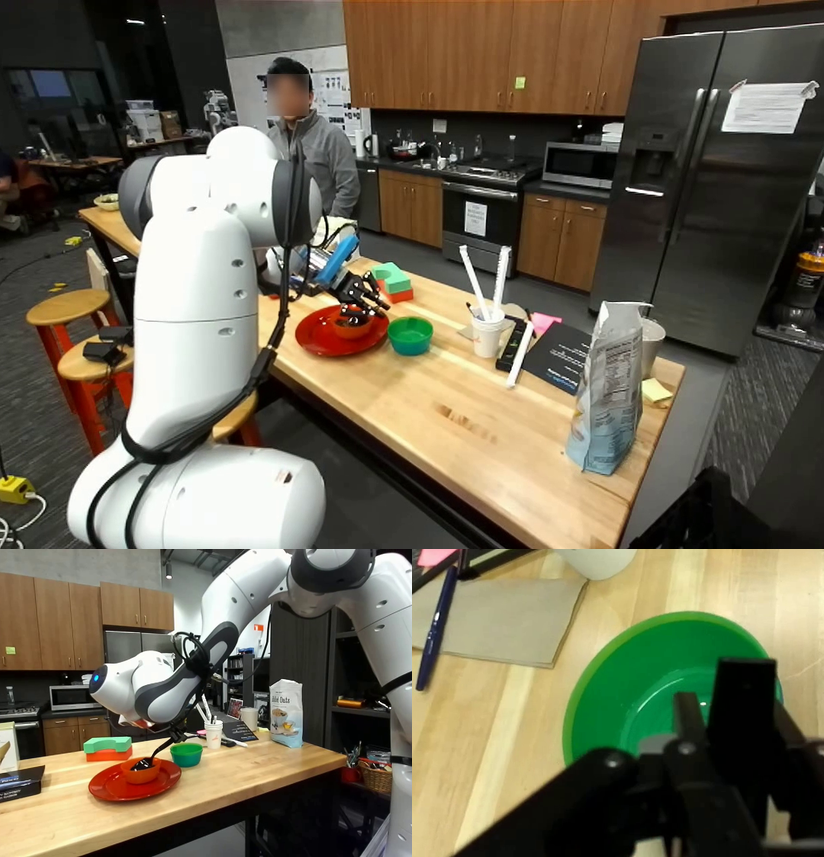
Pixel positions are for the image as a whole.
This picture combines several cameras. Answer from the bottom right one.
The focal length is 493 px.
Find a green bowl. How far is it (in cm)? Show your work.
Position in the image: (619, 687)
Opposite edges: (563, 746), (737, 624)
Apparent size = sqrt((737 - 563)^2 + (746 - 624)^2) = 213 px
True size ≈ 11.9 cm
Depth = focal length * true size / apparent size = 493 * 11.9 / 213 = 27.5 cm
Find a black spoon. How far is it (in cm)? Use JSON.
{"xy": [744, 693], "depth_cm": 14.5}
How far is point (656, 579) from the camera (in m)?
0.383
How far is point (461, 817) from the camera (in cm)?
36.6
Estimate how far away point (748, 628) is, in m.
0.325
